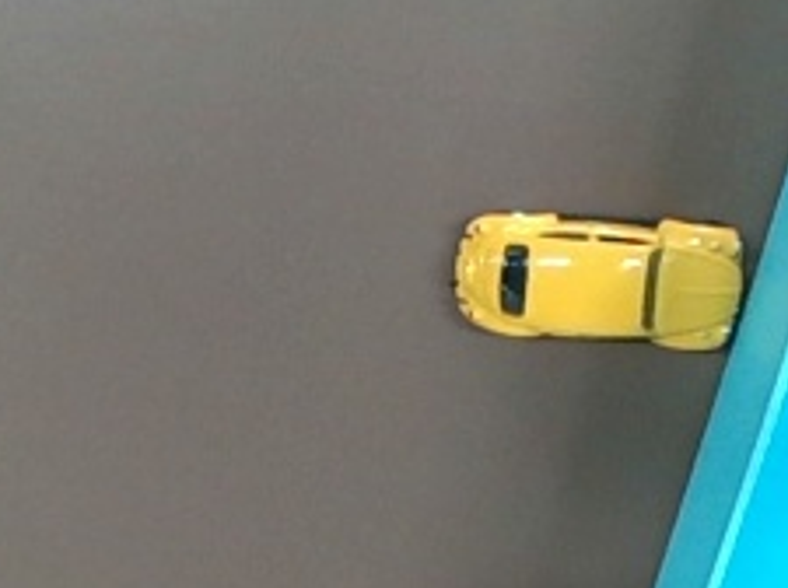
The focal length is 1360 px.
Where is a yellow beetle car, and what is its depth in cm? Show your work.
Location: (534, 274)
Edges: (456, 273), (739, 288)
Apparent size = sqrt((739 - 456)^2 + (288 - 273)^2) = 283 px
True size ≈ 10.6 cm
Distance from the camera = focal length * true size / apparent size = 1360 * 10.6 / 283 = 50.9 cm
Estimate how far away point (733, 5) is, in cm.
50.1
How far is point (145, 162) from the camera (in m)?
0.52
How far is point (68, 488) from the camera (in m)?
0.56
